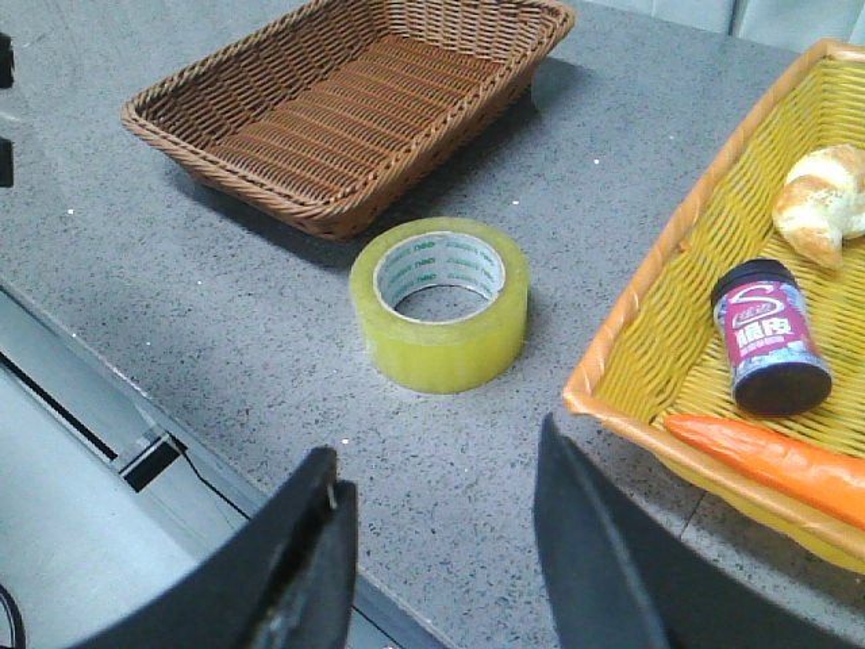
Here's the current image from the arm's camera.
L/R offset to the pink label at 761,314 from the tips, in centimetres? Estimate: 17.5cm to the right.
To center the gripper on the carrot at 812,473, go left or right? My answer: right.
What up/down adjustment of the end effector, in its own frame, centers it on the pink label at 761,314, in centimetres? The TCP, moving up or down in the gripper frame to center on the pink label at 761,314, needs to go 5.9cm down.
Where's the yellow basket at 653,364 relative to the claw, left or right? My answer: right.
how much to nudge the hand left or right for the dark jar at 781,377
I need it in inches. Best guess: 6.9in to the right.
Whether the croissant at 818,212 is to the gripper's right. yes
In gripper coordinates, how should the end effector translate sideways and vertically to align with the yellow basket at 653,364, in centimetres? Move the gripper 11.9cm to the right and 8.7cm down.
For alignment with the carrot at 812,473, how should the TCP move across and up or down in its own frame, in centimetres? To line the gripper up with the carrot at 812,473 in its own frame, it should move 17.6cm to the right and 11.2cm down.
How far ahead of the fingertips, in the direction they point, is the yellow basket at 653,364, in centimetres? Around 23.8cm forward.
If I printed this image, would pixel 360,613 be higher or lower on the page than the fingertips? Pixel 360,613 is lower in the image.
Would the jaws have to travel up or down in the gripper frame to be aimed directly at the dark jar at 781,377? In the tool frame, pointing straight at the dark jar at 781,377 requires the gripper to move down.
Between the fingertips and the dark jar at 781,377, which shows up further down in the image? The fingertips are further down in the image.
